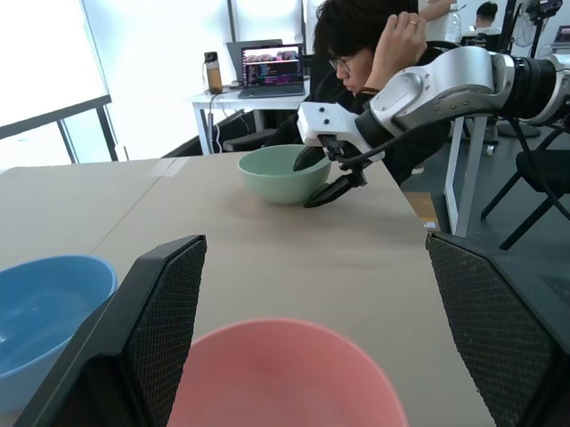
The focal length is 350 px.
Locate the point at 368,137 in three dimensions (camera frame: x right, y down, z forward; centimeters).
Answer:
(9.0, -8.5, 38.2)

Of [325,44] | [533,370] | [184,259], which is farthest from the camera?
[325,44]

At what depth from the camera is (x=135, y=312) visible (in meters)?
0.063

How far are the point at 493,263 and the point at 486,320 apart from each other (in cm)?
1.2

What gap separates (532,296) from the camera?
0.065 metres

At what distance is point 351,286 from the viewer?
0.324 m

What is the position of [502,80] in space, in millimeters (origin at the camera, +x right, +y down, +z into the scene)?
(207, -129, 329)

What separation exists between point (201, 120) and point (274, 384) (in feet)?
5.044

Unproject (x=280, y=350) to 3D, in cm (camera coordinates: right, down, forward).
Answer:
(-0.3, 8.5, 21.8)

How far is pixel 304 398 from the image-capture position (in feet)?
0.708

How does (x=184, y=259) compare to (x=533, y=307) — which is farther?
(x=184, y=259)

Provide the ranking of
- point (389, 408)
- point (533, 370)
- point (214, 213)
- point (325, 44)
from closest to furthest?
point (533, 370) → point (389, 408) → point (214, 213) → point (325, 44)

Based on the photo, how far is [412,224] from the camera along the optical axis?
408mm

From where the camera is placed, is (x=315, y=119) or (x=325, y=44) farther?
(x=325, y=44)

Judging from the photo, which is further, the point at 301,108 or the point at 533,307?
the point at 301,108

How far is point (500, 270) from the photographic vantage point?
0.072 metres

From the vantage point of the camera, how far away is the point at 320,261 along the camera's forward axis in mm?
363

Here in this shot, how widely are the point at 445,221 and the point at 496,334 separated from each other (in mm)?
2130

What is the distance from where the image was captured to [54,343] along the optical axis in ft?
0.939

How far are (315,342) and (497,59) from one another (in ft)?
1.063

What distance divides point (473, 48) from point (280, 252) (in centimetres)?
27.6

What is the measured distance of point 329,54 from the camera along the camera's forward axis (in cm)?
84.9

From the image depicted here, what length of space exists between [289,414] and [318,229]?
0.761ft
